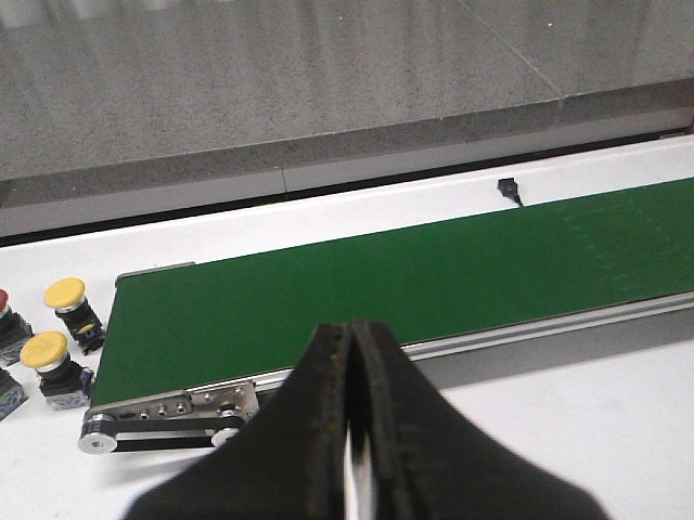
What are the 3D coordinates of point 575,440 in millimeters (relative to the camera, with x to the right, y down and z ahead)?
(185, 167, 437)

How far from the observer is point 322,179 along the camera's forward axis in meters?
0.717

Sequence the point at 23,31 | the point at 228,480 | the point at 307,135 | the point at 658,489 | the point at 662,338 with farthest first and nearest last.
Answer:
1. the point at 23,31
2. the point at 307,135
3. the point at 662,338
4. the point at 658,489
5. the point at 228,480

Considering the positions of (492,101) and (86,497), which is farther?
(492,101)

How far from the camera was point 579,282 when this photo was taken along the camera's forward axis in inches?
18.71

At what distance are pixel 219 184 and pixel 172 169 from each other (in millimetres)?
61

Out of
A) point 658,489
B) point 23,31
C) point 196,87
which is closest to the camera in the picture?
point 658,489

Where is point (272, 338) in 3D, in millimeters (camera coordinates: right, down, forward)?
(-65, 88, 458)

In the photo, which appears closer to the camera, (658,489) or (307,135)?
(658,489)

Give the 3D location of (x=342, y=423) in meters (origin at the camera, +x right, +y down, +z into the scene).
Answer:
(-0.001, 0.028, 0.081)

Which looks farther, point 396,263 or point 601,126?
point 601,126

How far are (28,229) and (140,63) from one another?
0.348 metres

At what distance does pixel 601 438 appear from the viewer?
43.6 centimetres

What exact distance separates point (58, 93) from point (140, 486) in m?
0.636

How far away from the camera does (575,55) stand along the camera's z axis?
0.779m

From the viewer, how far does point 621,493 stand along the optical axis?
1.319 ft

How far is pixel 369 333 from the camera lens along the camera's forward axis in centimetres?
10.9

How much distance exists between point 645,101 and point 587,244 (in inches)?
12.53

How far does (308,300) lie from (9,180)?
16.55 inches

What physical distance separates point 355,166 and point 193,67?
350 millimetres

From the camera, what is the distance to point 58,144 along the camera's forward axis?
2.285ft

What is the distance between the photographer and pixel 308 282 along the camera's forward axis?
0.507 metres

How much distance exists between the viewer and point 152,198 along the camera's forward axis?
695 millimetres
